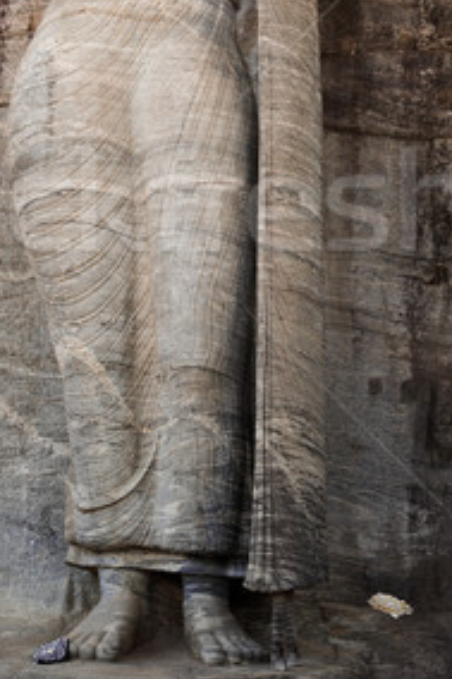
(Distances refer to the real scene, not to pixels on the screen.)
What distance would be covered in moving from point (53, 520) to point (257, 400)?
1.42m

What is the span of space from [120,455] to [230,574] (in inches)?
22.9

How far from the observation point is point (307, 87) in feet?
19.0

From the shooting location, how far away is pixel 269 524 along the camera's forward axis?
5.24 m

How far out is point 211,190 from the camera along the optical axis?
5.62 m

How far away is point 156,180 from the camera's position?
223 inches

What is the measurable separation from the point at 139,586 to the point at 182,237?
127cm

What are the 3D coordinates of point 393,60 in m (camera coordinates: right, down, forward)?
(0.78, -1.30, 6.98)

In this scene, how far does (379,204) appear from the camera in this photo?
6.80m

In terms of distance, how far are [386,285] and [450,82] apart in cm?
104

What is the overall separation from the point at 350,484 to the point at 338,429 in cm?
24

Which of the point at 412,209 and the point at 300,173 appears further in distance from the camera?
the point at 412,209

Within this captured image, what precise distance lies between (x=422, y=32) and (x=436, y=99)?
1.11 feet

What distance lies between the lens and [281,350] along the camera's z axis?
5406 millimetres

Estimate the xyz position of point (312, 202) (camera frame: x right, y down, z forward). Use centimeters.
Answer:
(33, -52, 568)

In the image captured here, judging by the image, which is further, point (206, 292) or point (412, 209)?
point (412, 209)

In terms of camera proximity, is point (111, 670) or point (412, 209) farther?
point (412, 209)

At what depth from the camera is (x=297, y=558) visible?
17.4 feet

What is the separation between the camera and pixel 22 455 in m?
6.44

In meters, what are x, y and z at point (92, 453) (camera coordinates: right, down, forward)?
(-0.49, 0.42, 5.56)

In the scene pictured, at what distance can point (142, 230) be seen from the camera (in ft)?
18.7
